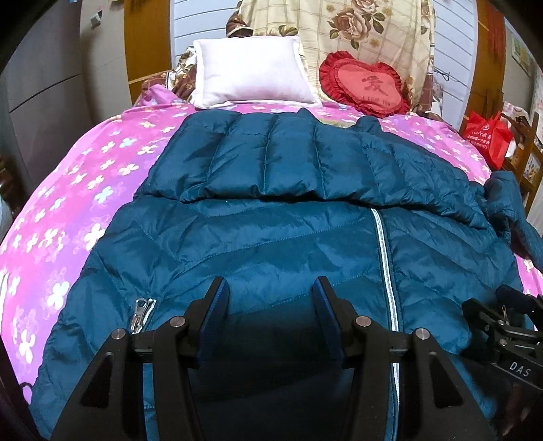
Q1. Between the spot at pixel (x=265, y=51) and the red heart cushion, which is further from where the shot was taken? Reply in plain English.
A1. That would be the red heart cushion.

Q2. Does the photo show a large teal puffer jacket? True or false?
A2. true

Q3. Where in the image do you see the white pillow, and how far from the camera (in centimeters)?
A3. (x=251, y=75), 53.2 centimeters

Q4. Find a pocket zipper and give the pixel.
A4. (x=141, y=310)

